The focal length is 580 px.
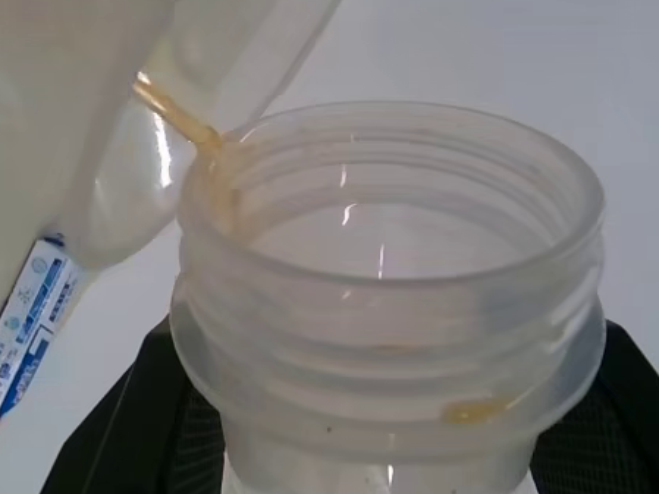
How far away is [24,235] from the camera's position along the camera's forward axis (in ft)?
1.36

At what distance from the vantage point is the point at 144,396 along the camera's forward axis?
66 mm

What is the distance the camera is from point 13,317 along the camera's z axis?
1.465 feet

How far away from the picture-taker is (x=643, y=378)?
7.1 centimetres

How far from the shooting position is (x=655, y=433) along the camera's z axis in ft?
0.22

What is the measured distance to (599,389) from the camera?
0.235 feet

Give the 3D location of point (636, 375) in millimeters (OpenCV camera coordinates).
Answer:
(38, 16, 72)

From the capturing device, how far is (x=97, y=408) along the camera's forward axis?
66mm

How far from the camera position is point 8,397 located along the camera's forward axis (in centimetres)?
46.5

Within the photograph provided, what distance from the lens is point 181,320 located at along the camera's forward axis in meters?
0.07
